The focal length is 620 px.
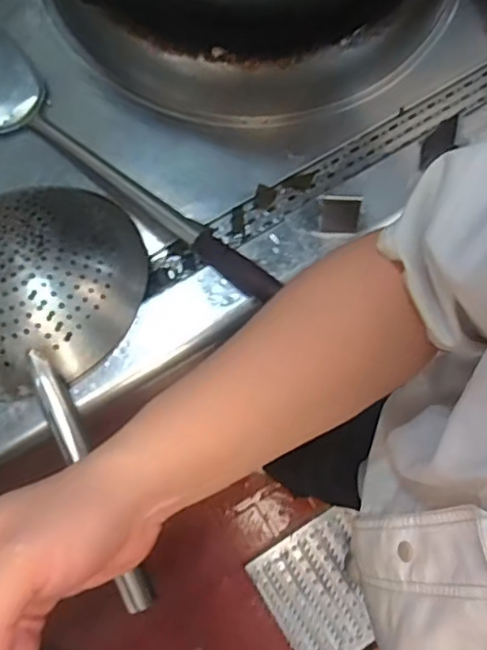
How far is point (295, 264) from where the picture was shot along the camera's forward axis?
67.1 centimetres

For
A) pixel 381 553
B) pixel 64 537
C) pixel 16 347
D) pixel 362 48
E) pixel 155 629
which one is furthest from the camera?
pixel 155 629

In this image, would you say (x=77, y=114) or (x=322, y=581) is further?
(x=322, y=581)

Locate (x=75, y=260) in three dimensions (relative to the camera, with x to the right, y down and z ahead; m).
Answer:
(-0.170, -0.065, 0.641)

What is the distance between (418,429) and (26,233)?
0.448m

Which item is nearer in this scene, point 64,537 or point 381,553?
point 64,537

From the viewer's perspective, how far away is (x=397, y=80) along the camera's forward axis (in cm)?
77.3

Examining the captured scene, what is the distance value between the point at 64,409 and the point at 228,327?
186 mm

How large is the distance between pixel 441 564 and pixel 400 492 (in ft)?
0.273

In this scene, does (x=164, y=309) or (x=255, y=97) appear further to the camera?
(x=255, y=97)

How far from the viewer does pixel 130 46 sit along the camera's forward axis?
29.63 inches

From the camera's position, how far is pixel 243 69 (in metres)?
0.731

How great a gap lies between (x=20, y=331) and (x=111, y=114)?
31.5cm

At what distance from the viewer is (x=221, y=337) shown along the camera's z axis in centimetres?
66.4

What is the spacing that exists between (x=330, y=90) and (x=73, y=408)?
1.572 ft

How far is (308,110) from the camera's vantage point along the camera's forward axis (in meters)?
0.764

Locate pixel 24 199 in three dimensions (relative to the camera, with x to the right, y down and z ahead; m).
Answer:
(-0.232, -0.132, 0.677)

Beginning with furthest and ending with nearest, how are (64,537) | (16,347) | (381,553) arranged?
(16,347)
(381,553)
(64,537)

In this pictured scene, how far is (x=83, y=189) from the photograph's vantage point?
74.8 cm

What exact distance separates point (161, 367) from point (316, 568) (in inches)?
34.76

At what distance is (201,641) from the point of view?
1297 mm

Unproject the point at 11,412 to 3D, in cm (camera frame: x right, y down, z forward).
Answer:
(-23.4, 8.9, 63.7)

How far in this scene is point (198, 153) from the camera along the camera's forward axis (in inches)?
30.27
